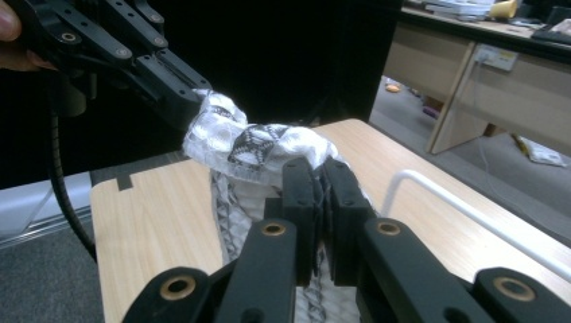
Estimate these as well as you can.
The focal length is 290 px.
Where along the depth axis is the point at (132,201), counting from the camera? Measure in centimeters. 46
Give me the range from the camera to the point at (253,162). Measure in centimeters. 11
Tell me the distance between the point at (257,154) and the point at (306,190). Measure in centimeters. 4
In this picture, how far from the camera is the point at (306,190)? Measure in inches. 3
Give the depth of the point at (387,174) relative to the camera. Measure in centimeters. 56
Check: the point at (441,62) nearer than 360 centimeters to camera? yes
